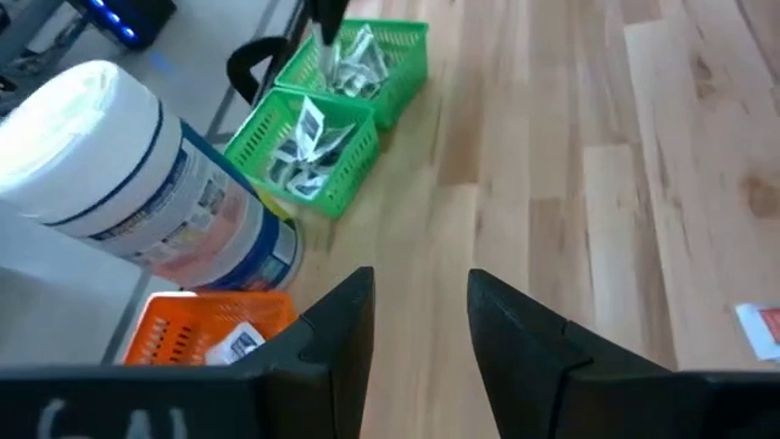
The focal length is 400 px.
the stray packet located at (759, 316) horizontal offset from tool tip - Right by 21.3 cm.
the green bin located at (399, 35) horizontal offset from tool tip - Left by 0.4 cm.
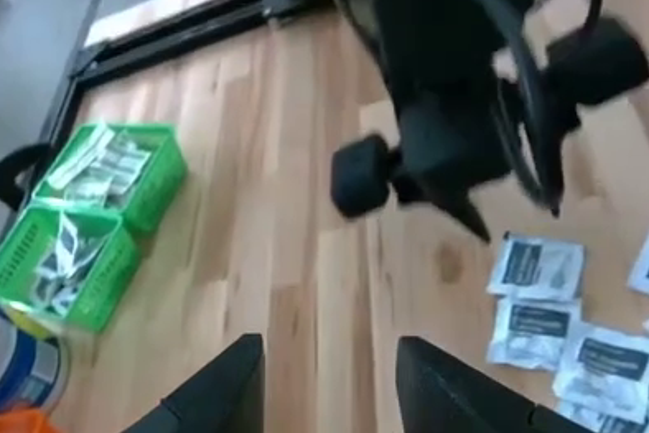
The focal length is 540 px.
the white alcohol pad packet located at (534, 323) horizontal offset from tool tip - Right by 15.5 cm.
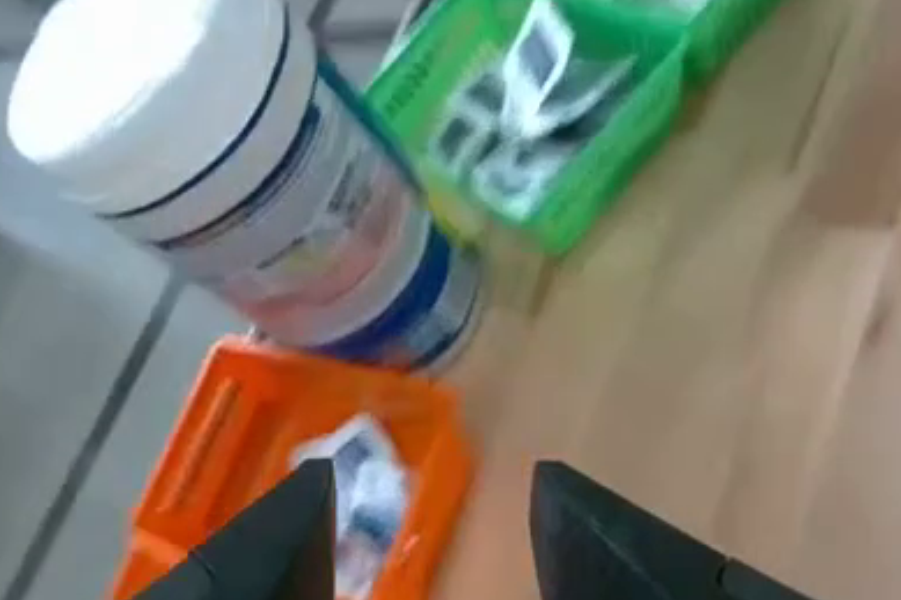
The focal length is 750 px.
the orange bin located at (272, 399) horizontal offset from tool tip - Left by 6.9 cm.
